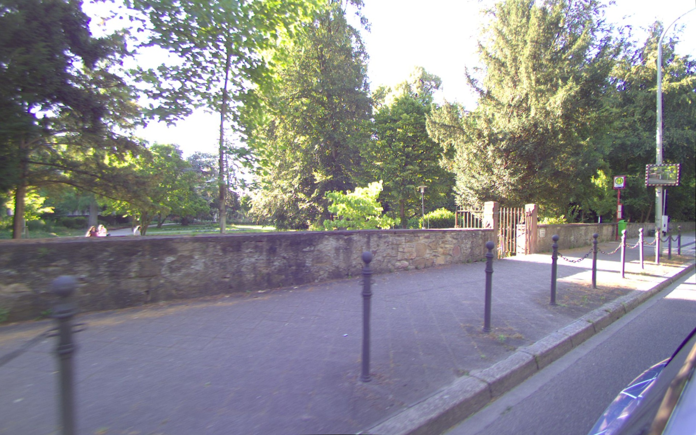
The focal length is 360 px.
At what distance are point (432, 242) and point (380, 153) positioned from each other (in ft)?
65.0

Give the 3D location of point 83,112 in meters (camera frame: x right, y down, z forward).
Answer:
(-7.11, -2.66, 9.86)

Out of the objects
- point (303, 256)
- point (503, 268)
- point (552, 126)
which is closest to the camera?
point (303, 256)

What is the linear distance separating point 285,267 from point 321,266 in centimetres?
72

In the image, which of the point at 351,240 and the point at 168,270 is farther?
the point at 351,240

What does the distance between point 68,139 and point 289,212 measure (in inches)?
738

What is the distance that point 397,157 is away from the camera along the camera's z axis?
2377cm

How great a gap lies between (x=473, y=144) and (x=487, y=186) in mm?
1658

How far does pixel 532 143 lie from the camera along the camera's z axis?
40.5 feet

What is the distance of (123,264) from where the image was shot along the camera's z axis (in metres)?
4.63

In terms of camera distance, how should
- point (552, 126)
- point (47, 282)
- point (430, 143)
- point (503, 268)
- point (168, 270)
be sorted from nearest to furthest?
1. point (47, 282)
2. point (168, 270)
3. point (503, 268)
4. point (552, 126)
5. point (430, 143)

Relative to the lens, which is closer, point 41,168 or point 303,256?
point 303,256

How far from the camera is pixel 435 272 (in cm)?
776

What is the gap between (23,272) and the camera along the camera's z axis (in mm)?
4012

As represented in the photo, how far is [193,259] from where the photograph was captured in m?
5.20

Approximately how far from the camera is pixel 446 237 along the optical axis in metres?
8.83

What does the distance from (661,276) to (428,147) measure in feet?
62.0

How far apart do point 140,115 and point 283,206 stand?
22.2 metres

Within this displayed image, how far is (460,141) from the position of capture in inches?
585

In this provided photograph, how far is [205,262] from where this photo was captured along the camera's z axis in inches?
209

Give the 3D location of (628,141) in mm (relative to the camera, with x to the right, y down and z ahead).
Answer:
(21173, -5159, 26696)

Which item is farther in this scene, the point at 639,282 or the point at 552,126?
the point at 552,126

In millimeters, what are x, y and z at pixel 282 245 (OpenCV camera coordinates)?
(-1033, 517, 6077)
